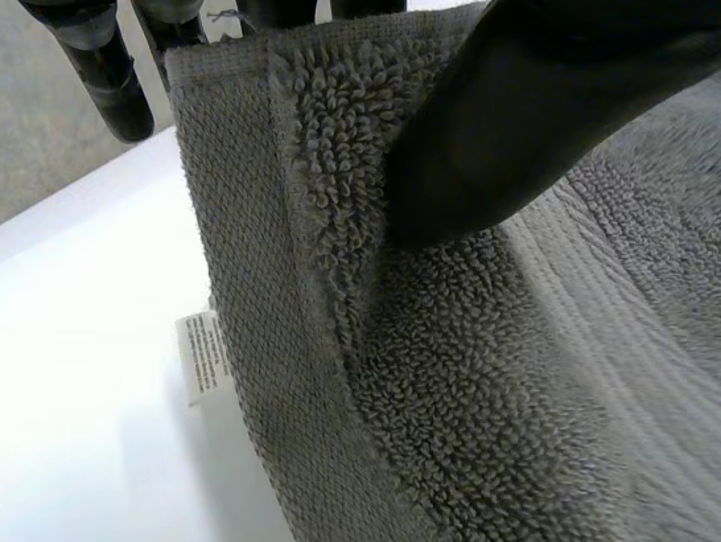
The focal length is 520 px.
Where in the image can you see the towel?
(481,390)

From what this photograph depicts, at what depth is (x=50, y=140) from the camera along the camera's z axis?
55.9 cm

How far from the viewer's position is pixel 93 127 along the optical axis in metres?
0.57

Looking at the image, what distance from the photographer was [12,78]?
51.9 centimetres

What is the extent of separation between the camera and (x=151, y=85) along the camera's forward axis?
59.0 centimetres

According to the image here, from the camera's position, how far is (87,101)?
0.56 metres

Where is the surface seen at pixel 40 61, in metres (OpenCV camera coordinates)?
(-0.331, -0.217, 0.526)

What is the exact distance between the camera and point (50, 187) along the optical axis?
1.891ft

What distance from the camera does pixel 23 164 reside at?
0.55 m

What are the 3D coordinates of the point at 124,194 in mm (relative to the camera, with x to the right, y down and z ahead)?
(-227, -73, 493)

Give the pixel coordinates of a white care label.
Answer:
(200, 353)

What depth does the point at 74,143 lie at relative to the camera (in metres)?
0.57
